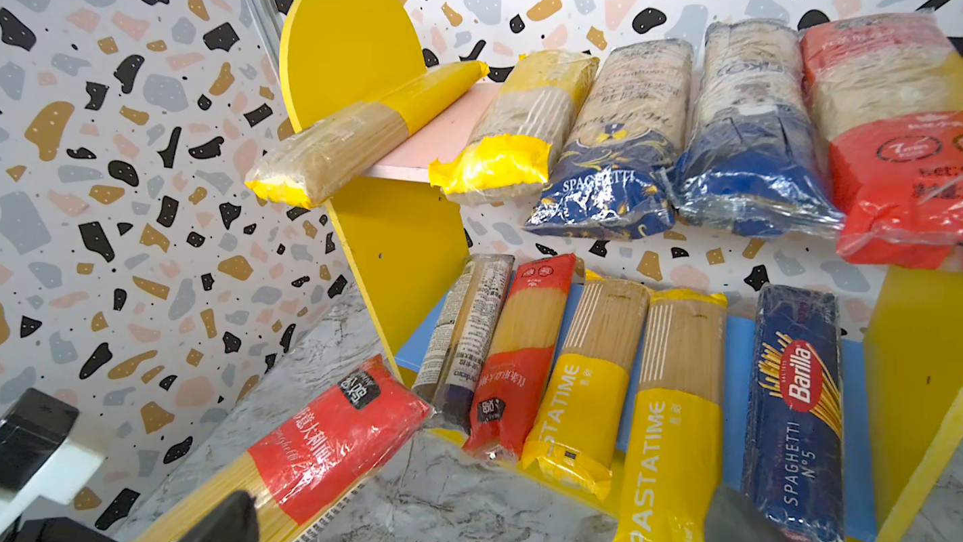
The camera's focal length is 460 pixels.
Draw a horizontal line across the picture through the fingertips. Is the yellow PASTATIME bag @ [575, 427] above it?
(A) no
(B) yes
(B)
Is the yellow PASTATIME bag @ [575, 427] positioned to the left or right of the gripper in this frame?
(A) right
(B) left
(A)
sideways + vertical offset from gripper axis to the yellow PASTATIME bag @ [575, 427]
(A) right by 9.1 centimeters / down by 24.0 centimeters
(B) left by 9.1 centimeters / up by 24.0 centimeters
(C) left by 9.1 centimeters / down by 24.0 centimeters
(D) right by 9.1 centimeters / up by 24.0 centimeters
(A)
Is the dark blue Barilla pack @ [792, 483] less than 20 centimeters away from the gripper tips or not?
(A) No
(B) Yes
(A)
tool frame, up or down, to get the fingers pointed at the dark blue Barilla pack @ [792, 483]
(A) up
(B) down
(B)
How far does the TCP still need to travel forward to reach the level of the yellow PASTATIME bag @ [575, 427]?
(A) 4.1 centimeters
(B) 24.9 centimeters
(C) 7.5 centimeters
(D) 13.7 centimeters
(B)
